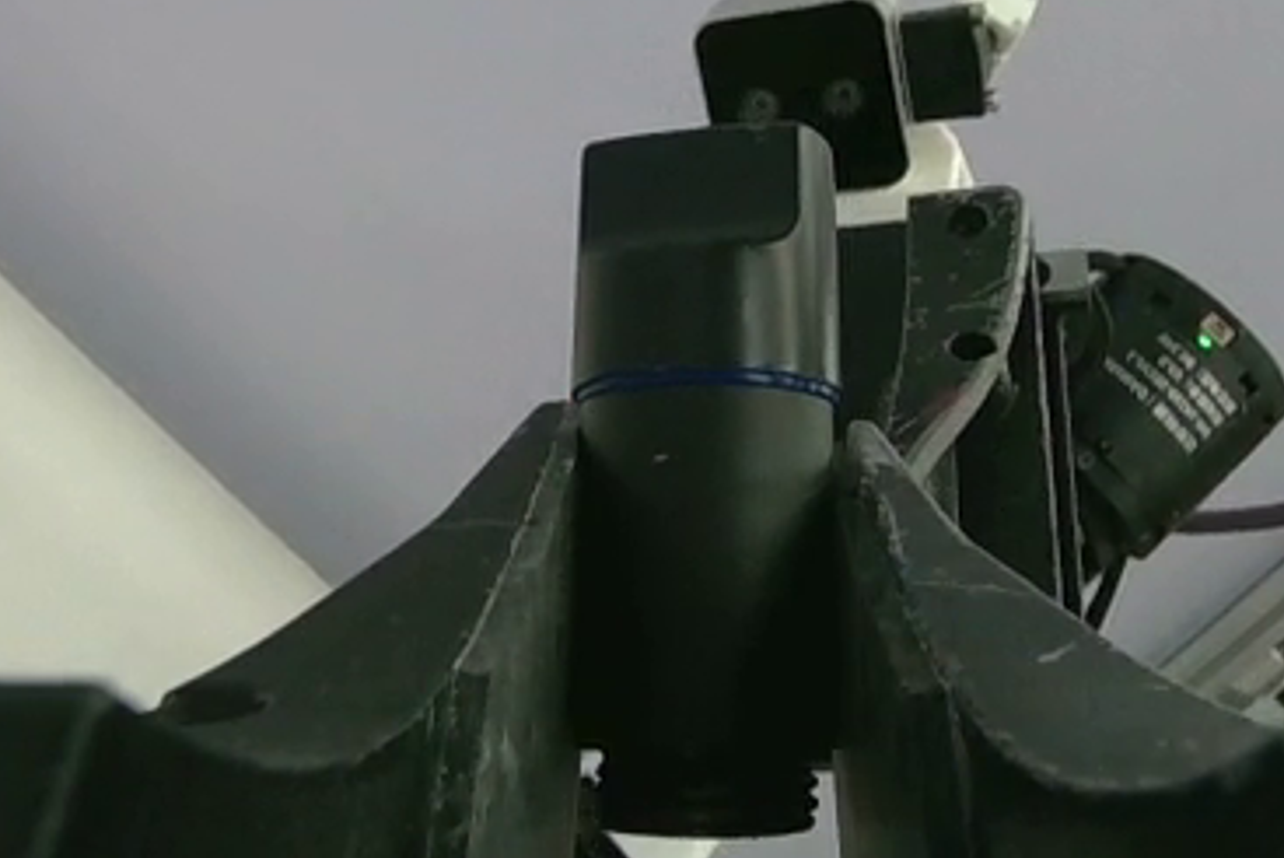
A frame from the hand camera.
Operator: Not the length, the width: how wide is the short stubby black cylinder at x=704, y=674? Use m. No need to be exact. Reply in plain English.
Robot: Just about 0.02 meters.
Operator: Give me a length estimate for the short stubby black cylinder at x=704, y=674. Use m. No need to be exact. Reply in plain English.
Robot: Around 0.06 meters long.
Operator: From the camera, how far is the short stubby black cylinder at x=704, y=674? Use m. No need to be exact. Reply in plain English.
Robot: It's roughly 0.12 meters from the lens.
